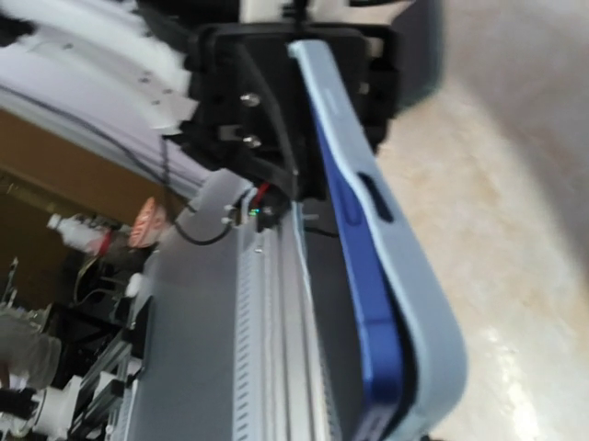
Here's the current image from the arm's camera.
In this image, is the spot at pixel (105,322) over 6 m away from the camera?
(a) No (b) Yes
a
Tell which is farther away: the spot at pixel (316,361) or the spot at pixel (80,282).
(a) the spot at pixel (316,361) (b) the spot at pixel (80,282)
b
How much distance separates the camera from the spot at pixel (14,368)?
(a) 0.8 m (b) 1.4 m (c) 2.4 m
c
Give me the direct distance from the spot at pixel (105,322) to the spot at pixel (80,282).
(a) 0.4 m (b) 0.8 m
a
